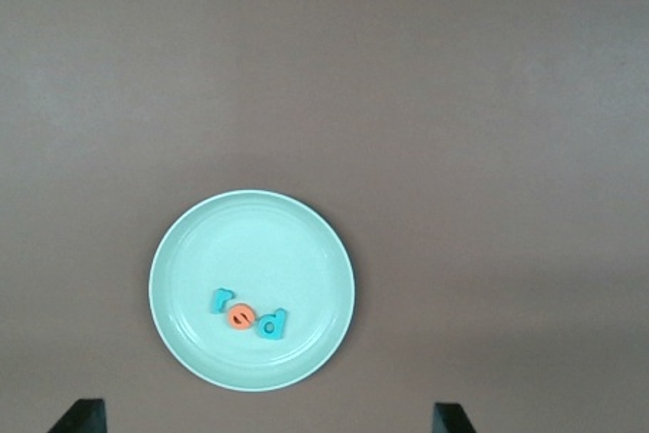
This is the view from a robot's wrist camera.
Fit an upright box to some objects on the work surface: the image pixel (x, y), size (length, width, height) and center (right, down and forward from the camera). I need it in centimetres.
turquoise plate: [269, 252], [19.5, 19.4, 1.9], [-7.1, 7.4, 54.9] cm

